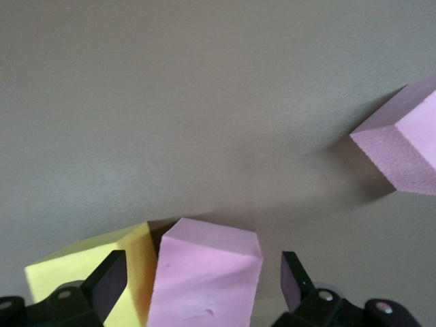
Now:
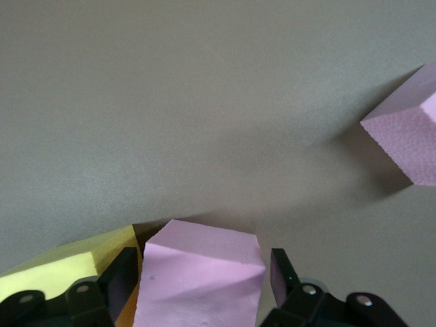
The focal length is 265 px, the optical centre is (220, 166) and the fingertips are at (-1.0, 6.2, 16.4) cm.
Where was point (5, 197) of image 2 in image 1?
[35, 196]
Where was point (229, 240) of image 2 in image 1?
[232, 236]
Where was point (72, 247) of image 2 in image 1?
[93, 240]
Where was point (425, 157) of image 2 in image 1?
[403, 167]
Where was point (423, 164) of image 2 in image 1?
[402, 173]
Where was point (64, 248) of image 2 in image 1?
[86, 242]
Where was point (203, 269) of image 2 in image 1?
[210, 259]
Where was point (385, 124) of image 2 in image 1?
[369, 137]
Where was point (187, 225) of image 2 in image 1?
[196, 223]
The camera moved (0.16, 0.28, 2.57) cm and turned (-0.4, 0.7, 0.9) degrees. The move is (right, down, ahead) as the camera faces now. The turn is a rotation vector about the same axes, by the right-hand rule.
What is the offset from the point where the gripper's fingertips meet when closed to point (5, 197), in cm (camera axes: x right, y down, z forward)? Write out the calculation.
Match in image 1: (35, 196)
Lens distortion: small
With the camera's turn undone = (35, 196) rotated by (0.4, -0.7, -0.9) degrees = (31, 197)
Shift in x = 31 − 5 = 26 px
Pixels from centre = 31 − 220 = -189 px
Depth = (focal length × move right − pixels from centre × move ahead) / shift = (265 × 0.16 − (-189) × 2.57) / 26 = (42.4 − (-485.73)) / 26 = 528.13 / 26 = 20.3 cm
Right of the camera ≈ -16.7 cm
Down from the camera ≈ 2.4 cm
From the fingertips = (right, down, depth) − fingertips = (-16.7, 2.4, 20.3) − (-1.0, 6.2, 16.4) = (-15.7, -3.8, 3.9) cm
Is that point where the fingertips would close? no
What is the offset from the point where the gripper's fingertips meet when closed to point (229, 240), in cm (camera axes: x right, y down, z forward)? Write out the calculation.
Match in image 1: (232, 236)
Lens distortion: small
With the camera's turn undone = (232, 236) rotated by (0.4, -0.7, -0.9) degrees = (230, 234)
Shift in y = 234 − 240 = -6 px, too small to triangulate
Depth by eye ≈ 16.7 cm
Right of the camera = (x − centre x) × depth / focal length = (229 − 220) × 16.7 / 265 = 0.6 cm
Down from the camera = (y − centre y) × depth / focal length = (240 − 166) × 16.7 / 265 = 4.7 cm
From the fingertips = (right, down, depth) − fingertips = (0.6, 4.7, 16.7) − (-1.0, 6.2, 16.4) = (1.6, -1.5, 0.3) cm
Is that point where the fingertips would close? maybe
